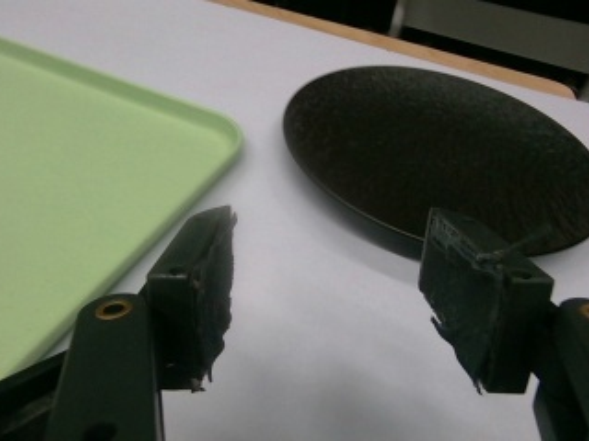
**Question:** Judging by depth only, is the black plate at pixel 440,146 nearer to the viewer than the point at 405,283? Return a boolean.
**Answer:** false

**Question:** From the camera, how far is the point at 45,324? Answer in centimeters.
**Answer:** 16.9 centimeters

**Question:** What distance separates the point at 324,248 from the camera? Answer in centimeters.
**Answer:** 21.8 centimeters

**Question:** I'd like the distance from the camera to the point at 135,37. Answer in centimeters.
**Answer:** 38.8 centimeters

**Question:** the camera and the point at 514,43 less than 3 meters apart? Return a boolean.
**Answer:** true

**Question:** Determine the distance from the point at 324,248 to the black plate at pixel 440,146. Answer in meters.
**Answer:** 0.131 meters

